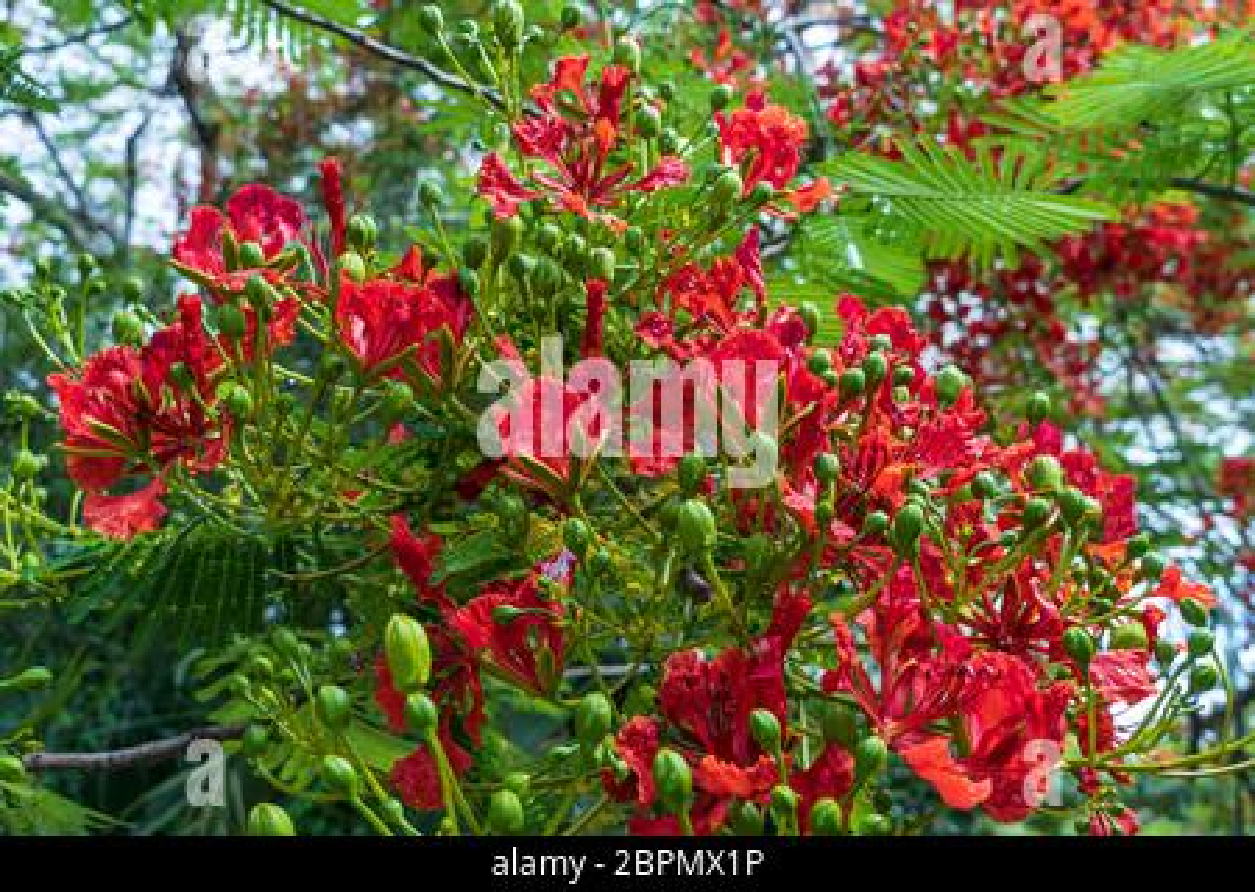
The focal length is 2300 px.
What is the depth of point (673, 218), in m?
1.026
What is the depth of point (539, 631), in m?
0.917
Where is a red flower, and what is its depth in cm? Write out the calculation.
Location: (575, 149)
Edges: (489, 202), (628, 79)
Apparent size = √((628 - 489)² + (202 - 79)²) = 186 px
True size ≈ 8.3 cm
Depth = focal length × true size / apparent size = 2300 × 8.3 / 186 = 102.6 cm
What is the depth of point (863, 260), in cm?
142.4
